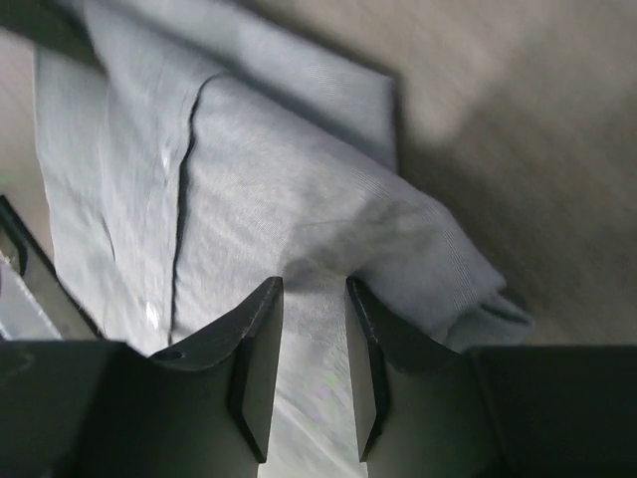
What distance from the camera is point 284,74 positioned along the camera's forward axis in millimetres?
135

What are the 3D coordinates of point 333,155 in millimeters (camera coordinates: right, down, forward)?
(4, -27, 126)

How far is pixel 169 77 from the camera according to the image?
0.159 metres

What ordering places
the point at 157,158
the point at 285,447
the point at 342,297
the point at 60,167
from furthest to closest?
1. the point at 60,167
2. the point at 285,447
3. the point at 157,158
4. the point at 342,297

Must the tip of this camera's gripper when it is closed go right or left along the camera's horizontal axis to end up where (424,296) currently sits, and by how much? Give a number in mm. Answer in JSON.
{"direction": "right", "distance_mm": 36}

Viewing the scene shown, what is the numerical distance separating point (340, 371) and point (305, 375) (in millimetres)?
22

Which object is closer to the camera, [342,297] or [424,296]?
[424,296]

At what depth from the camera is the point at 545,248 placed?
108 millimetres

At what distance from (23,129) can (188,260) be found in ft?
0.744

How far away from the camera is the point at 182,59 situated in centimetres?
15.4

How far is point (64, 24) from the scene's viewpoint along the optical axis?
0.179m

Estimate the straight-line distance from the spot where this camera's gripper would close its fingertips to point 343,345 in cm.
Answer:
2.9

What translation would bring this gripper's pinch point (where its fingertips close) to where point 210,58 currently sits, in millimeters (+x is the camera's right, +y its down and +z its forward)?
(-41, -89, 4)

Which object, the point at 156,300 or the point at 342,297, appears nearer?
the point at 342,297

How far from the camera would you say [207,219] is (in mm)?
176

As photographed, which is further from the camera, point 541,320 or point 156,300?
point 156,300

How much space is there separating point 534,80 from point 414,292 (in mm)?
68

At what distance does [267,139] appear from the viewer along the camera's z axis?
138 millimetres

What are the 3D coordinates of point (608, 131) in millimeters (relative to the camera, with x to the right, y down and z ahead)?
(67, -25, 90)

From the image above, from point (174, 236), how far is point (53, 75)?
0.132m

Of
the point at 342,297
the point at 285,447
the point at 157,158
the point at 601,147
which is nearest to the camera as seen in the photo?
the point at 601,147

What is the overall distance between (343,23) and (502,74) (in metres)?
0.050

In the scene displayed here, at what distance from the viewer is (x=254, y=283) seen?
6.77 inches

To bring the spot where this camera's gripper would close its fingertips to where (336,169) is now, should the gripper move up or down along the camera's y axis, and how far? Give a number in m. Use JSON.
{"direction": "up", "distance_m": 0.040}

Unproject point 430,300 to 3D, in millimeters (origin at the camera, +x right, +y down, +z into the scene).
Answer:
(35, 19, 122)

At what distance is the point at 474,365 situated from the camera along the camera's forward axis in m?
0.035

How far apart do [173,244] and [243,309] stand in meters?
0.108
